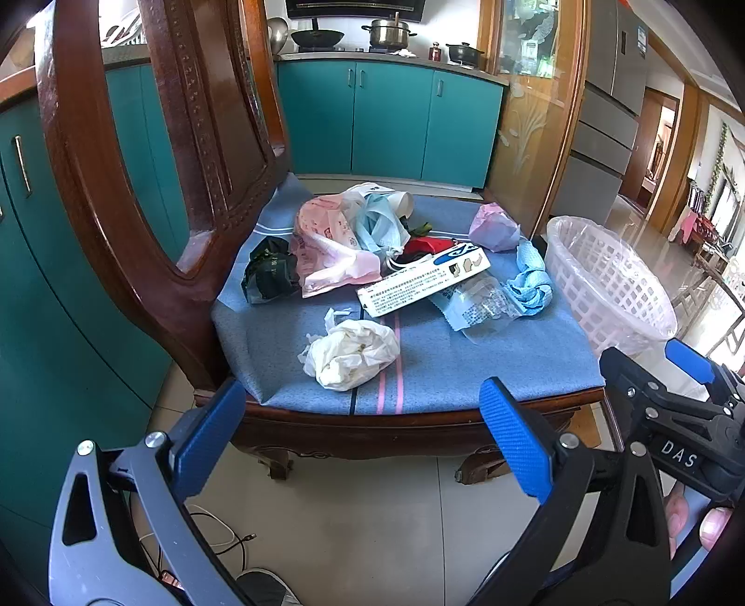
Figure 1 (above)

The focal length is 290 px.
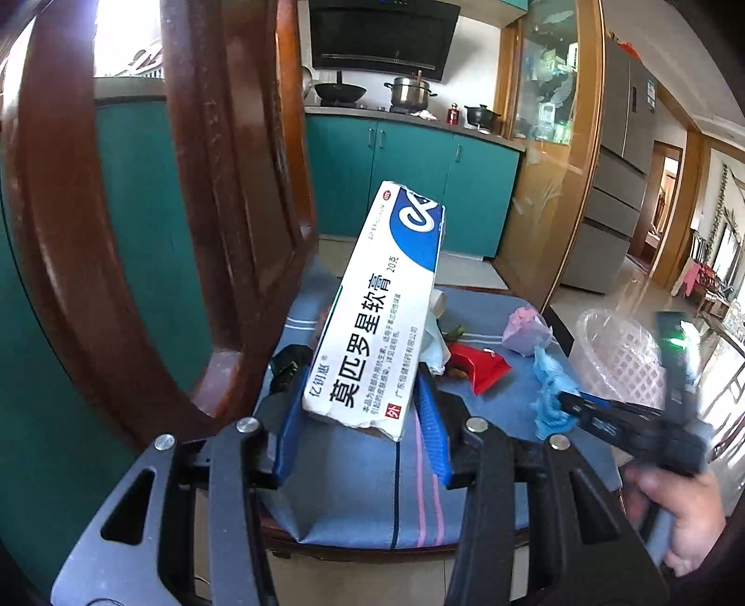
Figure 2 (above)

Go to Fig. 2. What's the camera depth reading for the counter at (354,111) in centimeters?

Maybe 127.4 centimetres.

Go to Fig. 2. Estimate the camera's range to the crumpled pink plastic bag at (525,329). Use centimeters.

Maybe 33.1 centimetres.

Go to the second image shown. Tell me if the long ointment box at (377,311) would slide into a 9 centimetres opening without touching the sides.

Yep

